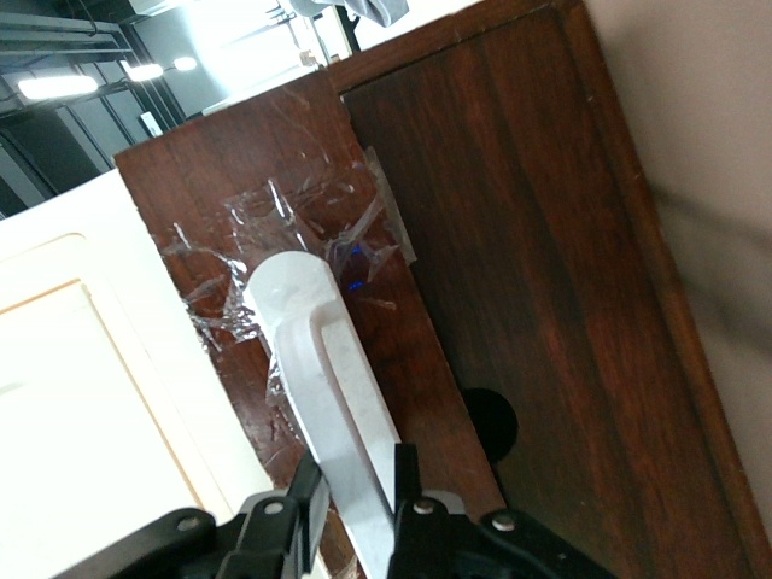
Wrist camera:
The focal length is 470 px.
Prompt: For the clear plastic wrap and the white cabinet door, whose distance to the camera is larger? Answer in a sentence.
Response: Of the clear plastic wrap and the white cabinet door, the one farther from the camera is the white cabinet door.

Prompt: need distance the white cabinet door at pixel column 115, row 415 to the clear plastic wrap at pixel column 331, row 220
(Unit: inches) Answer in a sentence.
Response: The white cabinet door at pixel column 115, row 415 and the clear plastic wrap at pixel column 331, row 220 sit about 5.9 inches from each other.

